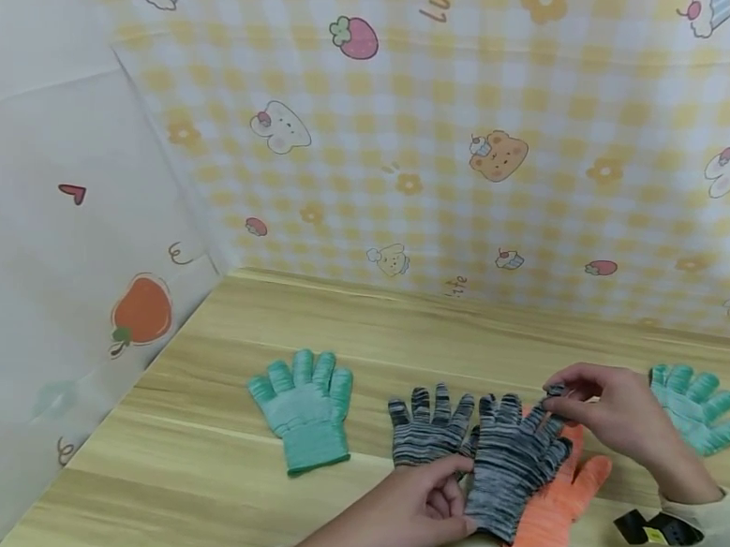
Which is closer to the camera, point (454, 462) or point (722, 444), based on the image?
point (454, 462)

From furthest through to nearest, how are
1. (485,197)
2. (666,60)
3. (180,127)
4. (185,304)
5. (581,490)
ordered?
(185,304) > (180,127) > (485,197) > (581,490) > (666,60)

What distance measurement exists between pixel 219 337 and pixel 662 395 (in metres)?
0.625

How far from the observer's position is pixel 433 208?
579mm

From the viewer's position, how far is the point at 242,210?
0.687m

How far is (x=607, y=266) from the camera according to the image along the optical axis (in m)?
0.541

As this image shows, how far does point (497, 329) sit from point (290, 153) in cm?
39.3

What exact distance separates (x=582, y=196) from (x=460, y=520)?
0.393m

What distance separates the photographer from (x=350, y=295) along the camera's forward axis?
713mm

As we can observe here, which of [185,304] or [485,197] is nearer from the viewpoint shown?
[485,197]

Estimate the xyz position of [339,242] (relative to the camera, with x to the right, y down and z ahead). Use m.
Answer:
(-0.036, -0.050, 0.677)

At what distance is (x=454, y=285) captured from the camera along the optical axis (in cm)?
68.1

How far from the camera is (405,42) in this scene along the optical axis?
435mm

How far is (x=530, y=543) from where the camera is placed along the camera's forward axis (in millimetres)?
399

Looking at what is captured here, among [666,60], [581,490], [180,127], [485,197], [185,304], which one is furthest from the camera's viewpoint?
[185,304]

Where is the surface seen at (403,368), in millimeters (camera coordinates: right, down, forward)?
(53, 145, 593)

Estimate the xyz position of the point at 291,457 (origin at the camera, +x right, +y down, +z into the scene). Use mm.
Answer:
(-83, 235, 511)

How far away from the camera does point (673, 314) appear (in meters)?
0.577

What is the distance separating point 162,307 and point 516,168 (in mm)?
518

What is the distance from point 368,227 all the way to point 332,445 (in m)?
0.323

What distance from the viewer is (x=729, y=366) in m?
0.546

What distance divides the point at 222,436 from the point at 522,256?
0.459 meters
